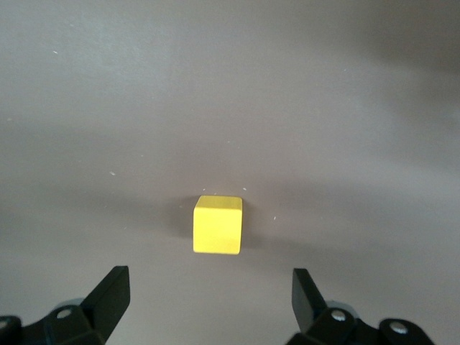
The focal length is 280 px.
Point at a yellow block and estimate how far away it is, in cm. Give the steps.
Pixel: (218, 215)
Edges: (216, 253), (218, 196)
Span in pixels = sqrt((218 - 216)**2 + (253 - 196)**2) = 57 px
True span ~ 6.1 cm
Distance = focal length * true span / span in pixels = 280 * 6.1 / 57 = 30.0 cm
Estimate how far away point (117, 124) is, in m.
0.314
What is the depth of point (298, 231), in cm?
33.3
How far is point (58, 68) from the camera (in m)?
0.303
